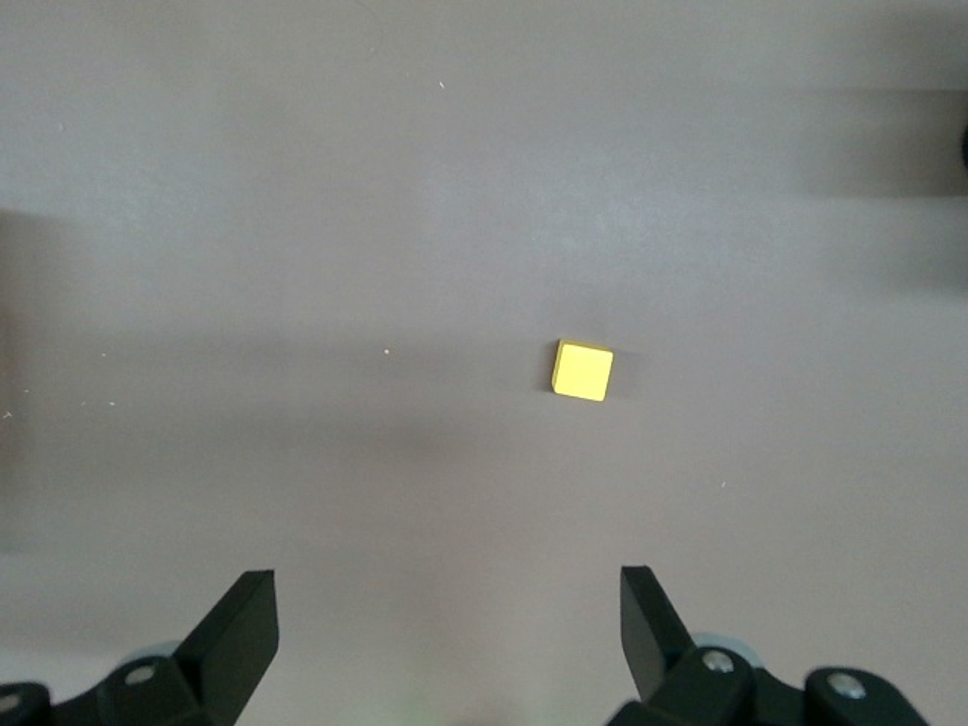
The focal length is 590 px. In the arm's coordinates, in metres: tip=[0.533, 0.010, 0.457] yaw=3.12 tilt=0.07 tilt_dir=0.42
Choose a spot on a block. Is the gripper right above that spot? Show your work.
Block: pixel (583, 371)
Spot straight below the gripper: (500, 358)
Offset right in the picture ≈ 0.082 m
Offset up in the picture ≈ -0.007 m
Picture right, in the arm's axes = (cos(yaw), sin(yaw)) = (cos(3.12), sin(3.12)) = (-1.000, 0.022)
Picture up, in the arm's axes = (-sin(yaw), cos(yaw)) = (-0.022, -1.000)
Move = offset right × picture right + offset up × picture up = 0.082 × (-1.000, 0.022) + (-0.007) × (-0.022, -1.000) = (-0.082, 0.009) m
Goal = tip + move = (0.533, 0.010) + (-0.082, 0.009) = (0.451, 0.019) m
Distance to move = √((-0.082)² + 0.009²) = 0.082 m
Lined up (within 0.02 m)? 0.082 ≥ 0.02, so no
